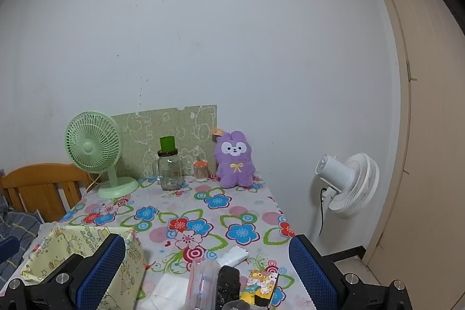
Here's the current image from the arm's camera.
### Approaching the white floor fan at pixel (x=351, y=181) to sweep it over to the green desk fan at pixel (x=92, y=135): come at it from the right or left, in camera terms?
Right.

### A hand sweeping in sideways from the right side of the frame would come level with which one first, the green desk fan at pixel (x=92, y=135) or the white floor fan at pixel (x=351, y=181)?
The white floor fan.

